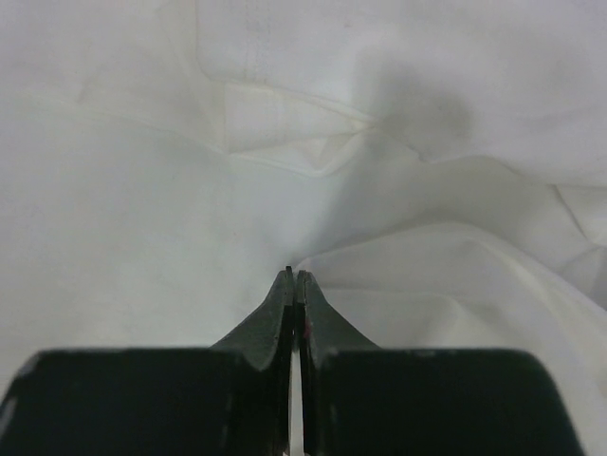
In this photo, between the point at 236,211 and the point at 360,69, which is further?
the point at 236,211

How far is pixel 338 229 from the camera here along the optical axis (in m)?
0.15

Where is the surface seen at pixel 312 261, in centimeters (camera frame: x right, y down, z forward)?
(0.4, 1.3, 15.1)

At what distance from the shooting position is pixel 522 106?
9.8cm

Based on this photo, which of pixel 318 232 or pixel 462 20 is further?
pixel 318 232

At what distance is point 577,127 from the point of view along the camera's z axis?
0.320 ft

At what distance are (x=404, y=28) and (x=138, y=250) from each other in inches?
4.82

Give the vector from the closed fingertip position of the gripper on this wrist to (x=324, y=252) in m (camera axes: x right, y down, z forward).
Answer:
(0.011, -0.011, 0.003)

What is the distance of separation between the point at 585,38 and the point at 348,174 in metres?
0.08

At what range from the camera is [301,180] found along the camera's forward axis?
0.15 metres

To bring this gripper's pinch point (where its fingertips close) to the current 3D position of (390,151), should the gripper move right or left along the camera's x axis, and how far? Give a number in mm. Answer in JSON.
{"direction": "right", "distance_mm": 37}

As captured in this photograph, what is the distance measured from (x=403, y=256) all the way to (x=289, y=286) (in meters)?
0.05

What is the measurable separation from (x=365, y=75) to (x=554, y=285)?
11.7 centimetres

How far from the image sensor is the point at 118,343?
153 millimetres

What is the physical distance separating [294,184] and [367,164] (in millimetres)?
30

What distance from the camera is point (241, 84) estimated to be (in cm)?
12.2

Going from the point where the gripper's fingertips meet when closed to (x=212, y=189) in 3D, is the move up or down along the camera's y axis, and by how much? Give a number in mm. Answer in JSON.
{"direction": "up", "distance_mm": 36}

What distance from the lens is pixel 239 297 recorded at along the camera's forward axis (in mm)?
152

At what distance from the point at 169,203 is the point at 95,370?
12.0 centimetres

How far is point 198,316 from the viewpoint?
0.501ft

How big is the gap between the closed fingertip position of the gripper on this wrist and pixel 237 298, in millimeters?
26

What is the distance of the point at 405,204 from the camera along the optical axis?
15.1 centimetres

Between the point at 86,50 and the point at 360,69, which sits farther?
the point at 86,50

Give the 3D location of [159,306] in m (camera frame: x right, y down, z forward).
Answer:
(-0.058, 0.032, 0.152)

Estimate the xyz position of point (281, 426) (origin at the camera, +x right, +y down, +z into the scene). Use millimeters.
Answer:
(-3, 32, 61)
